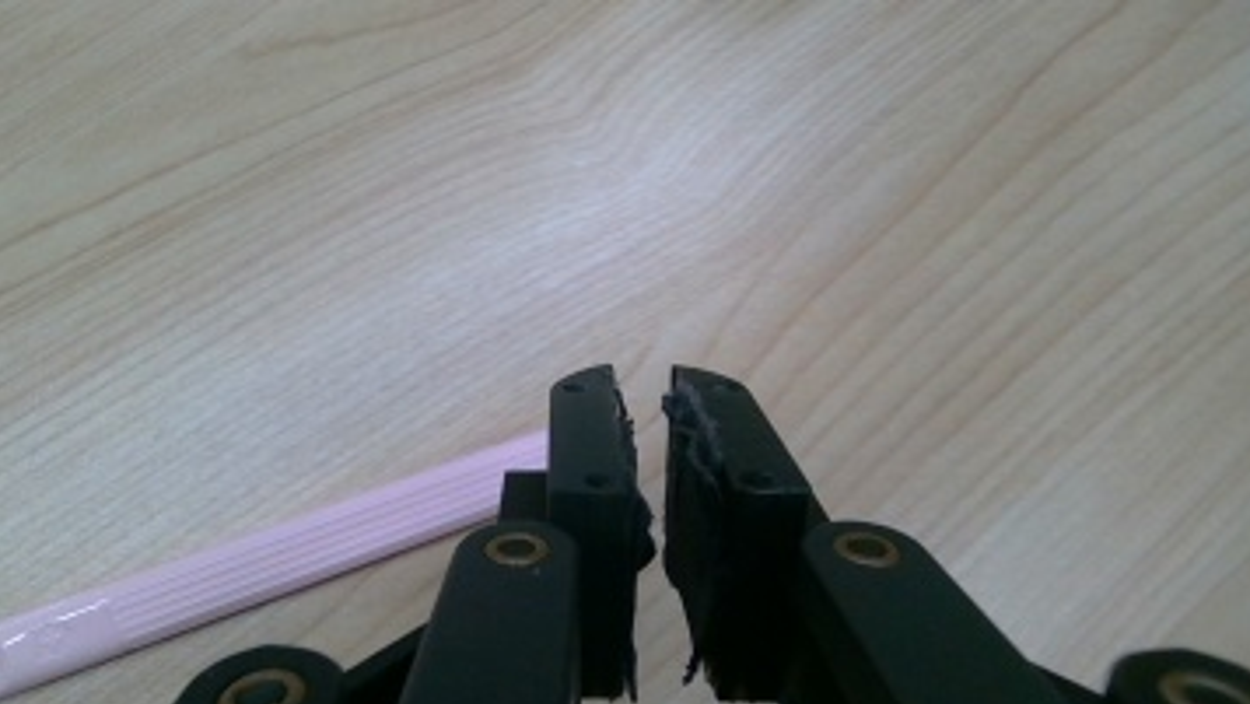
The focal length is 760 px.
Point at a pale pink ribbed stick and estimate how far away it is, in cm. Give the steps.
Pixel: (229, 579)
Opposite edges: (176, 561), (198, 624)
Apparent span = √((198 − 176)² + (624 − 561)²) = 67 px
Real span ≈ 1.2 cm
Distance from the camera = focal length × real span ÷ apparent span = 760 × 1.2 ÷ 67 = 13.6 cm
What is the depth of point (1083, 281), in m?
0.175
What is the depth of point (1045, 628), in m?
0.161
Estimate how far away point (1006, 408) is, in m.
0.167
